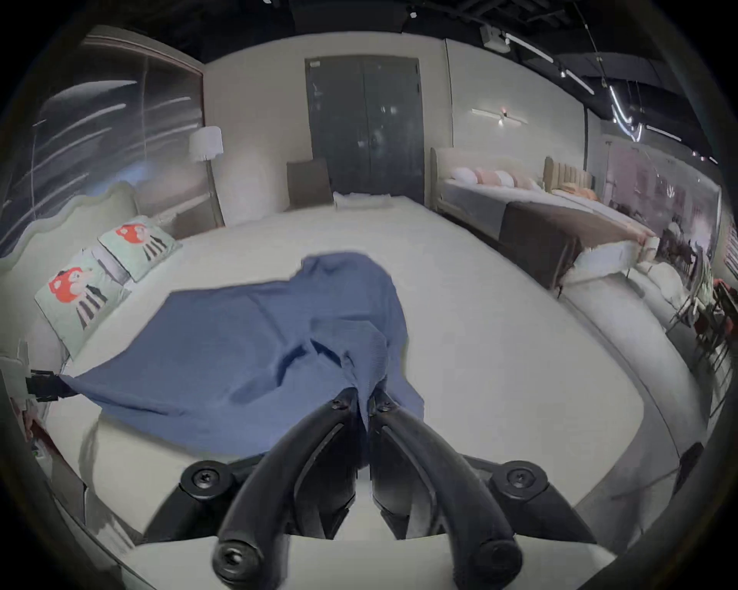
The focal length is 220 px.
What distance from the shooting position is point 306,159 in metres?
2.27

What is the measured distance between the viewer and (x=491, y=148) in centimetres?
240.8

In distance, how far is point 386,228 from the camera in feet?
2.53

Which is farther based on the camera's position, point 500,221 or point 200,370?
point 500,221

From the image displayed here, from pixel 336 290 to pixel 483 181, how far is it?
103.49 inches

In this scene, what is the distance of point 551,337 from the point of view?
0.29 m

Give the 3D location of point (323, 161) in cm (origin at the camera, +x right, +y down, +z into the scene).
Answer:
(-40.5, -120.0, 167.8)

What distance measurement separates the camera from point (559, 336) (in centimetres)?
28.8

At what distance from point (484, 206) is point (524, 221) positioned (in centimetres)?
53.4

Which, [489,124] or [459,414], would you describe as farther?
[489,124]

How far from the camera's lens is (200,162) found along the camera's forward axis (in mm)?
1776

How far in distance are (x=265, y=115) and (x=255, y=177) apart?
2.701 feet

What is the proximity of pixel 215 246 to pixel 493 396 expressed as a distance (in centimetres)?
111.6

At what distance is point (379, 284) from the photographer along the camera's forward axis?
1.375ft

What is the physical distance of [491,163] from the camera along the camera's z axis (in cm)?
236.1

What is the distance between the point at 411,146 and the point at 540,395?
3.03 meters

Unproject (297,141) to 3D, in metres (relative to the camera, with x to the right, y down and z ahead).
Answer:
(-0.868, -1.873, 2.125)

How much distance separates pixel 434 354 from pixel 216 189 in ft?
10.43

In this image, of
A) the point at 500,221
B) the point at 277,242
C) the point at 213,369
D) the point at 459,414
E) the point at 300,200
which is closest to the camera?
the point at 459,414

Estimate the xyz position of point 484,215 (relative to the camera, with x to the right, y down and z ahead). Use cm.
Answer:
(106.1, -74.1, 174.6)

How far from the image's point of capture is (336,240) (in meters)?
0.69

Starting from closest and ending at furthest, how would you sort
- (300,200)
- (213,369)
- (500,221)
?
(213,369), (500,221), (300,200)
